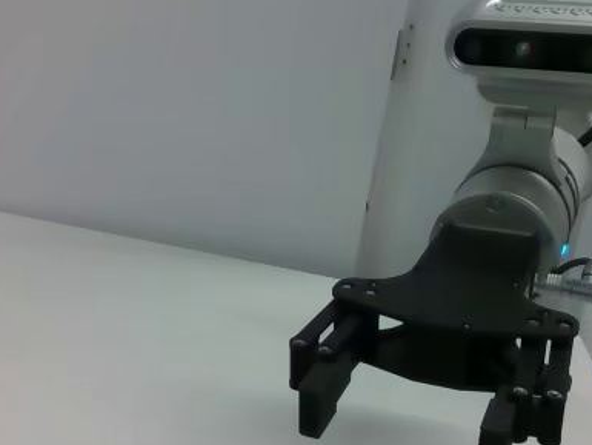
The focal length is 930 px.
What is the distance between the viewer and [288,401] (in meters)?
0.571

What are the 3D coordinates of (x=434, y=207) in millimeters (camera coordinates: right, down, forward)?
(125, -14, 848)

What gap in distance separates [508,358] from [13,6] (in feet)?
2.017

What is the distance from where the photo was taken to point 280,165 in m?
0.841

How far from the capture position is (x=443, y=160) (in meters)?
0.838

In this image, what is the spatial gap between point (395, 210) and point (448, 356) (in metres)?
0.498

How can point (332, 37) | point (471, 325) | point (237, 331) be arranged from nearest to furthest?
point (471, 325), point (237, 331), point (332, 37)

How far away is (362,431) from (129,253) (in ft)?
1.076

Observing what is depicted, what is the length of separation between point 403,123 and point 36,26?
0.331 meters

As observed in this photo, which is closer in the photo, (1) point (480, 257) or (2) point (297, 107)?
(1) point (480, 257)

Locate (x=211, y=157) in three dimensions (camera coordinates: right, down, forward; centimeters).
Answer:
(-7.6, -5.8, 84.1)

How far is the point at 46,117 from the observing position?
0.836 metres

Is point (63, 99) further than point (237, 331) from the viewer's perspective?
Yes

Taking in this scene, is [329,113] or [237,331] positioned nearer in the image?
[237,331]

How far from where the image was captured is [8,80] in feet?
2.720

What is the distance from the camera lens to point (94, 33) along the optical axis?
81.7 centimetres

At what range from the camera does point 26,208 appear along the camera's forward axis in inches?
33.72

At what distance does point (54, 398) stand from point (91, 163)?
1.170 ft

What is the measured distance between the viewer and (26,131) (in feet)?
2.755

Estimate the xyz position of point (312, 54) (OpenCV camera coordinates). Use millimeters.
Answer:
(15, -146, 817)

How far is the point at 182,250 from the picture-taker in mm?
833

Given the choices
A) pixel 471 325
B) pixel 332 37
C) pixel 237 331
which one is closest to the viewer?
pixel 471 325

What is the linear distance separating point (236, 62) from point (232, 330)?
0.265 m
